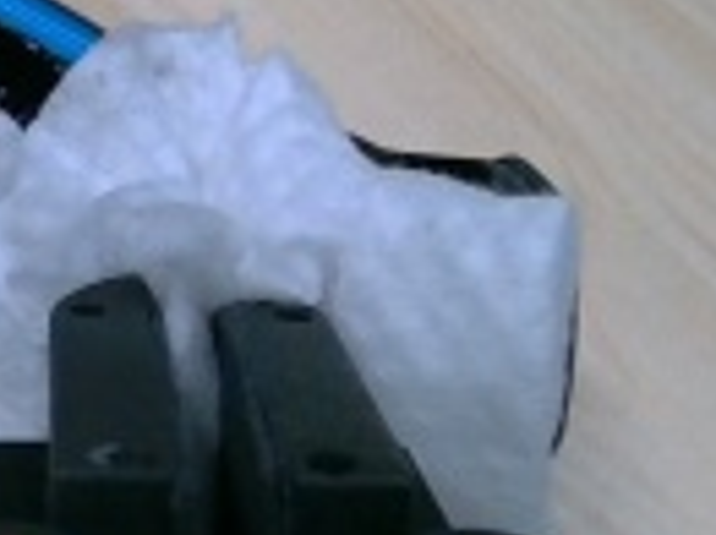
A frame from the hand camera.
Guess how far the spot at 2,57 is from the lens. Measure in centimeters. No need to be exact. 14cm.
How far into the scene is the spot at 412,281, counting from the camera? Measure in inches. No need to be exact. 4in.
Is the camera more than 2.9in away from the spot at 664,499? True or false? True.
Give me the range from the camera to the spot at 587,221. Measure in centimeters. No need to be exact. 17cm.
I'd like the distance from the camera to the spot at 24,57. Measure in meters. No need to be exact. 0.14m.
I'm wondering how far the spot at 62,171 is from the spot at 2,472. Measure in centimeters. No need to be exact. 4cm.
